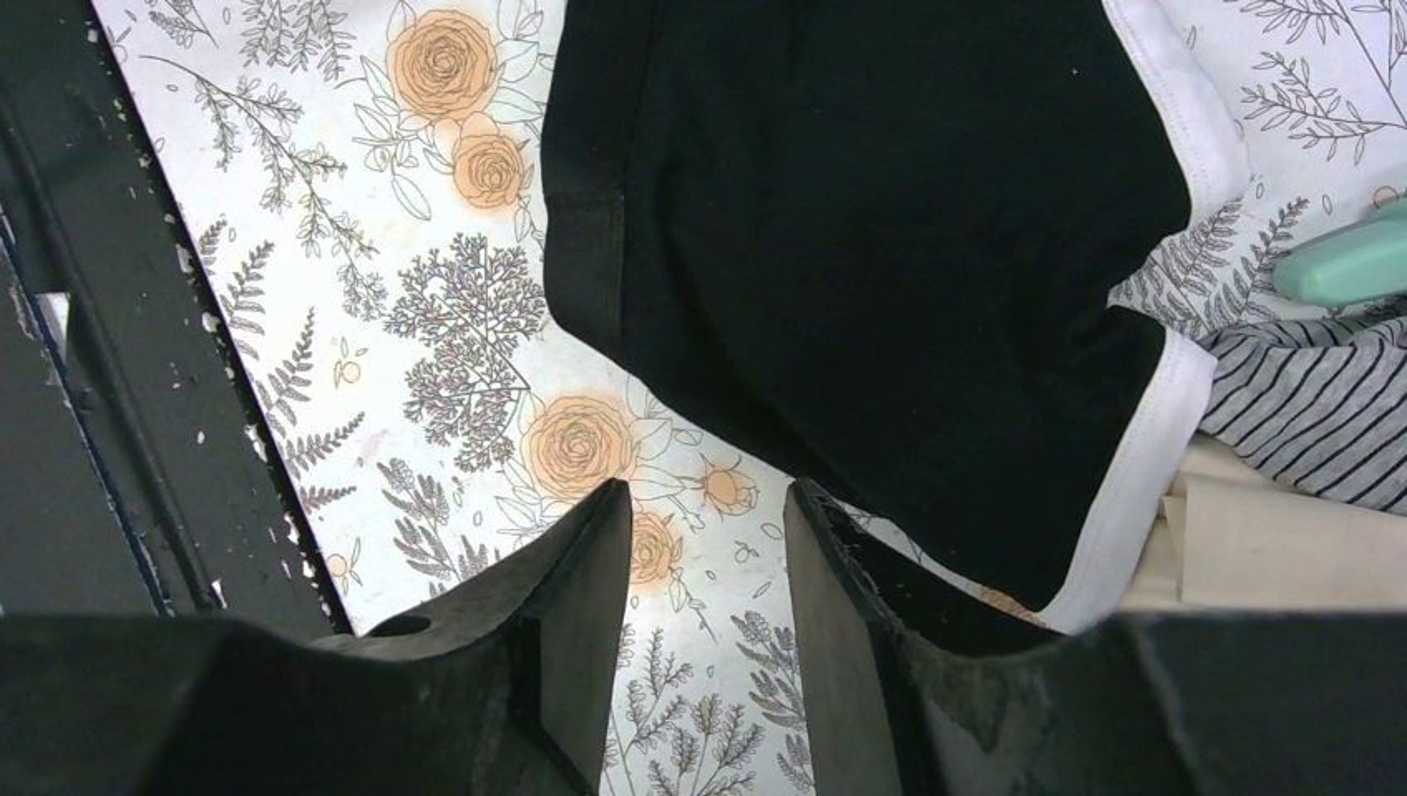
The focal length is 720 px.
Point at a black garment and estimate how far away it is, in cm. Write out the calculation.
Location: (866, 186)
Edges: (551, 305), (1105, 305)
Apparent size = 1105 − 551 = 554 px
Actual size ≈ 18.2 cm
Distance from the camera = focal length × actual size ÷ apparent size = 720 × 18.2 ÷ 554 = 23.7 cm
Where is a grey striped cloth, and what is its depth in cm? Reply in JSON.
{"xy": [1306, 410], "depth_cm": 20.9}
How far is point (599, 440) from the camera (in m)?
0.261
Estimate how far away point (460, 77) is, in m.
0.257
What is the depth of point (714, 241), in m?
0.227
